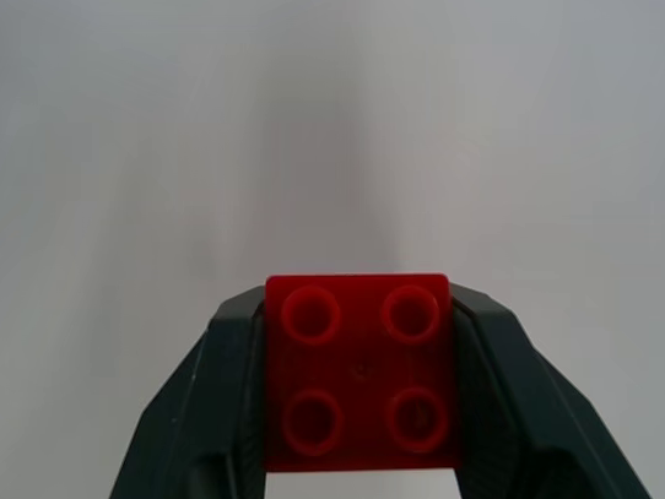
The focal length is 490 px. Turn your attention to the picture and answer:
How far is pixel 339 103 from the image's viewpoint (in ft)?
0.709

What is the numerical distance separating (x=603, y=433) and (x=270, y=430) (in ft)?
0.151

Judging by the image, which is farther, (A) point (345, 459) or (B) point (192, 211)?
(B) point (192, 211)

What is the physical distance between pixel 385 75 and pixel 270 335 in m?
0.175

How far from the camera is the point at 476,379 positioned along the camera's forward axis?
6.8 centimetres

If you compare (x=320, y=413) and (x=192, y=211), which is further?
(x=192, y=211)

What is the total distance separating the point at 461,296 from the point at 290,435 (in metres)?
0.036

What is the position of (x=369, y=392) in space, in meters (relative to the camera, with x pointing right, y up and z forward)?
(0.006, -0.023, 0.075)

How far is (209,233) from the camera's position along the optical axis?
19.0cm

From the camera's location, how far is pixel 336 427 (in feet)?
0.238

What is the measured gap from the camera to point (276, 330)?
0.256 ft

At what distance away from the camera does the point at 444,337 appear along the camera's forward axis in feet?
0.255

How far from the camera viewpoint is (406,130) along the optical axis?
0.208 m

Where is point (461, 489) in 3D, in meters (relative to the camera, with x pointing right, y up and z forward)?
(0.020, -0.038, 0.075)

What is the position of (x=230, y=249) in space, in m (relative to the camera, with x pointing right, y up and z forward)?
(-0.040, 0.000, 0.186)

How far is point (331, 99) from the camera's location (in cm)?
21.7

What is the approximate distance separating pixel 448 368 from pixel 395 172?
0.438ft

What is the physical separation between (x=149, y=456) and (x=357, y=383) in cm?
3.2

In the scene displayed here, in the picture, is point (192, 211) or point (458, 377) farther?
point (192, 211)

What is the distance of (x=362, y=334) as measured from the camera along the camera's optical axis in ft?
0.255

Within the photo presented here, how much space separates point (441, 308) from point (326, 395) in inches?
0.91
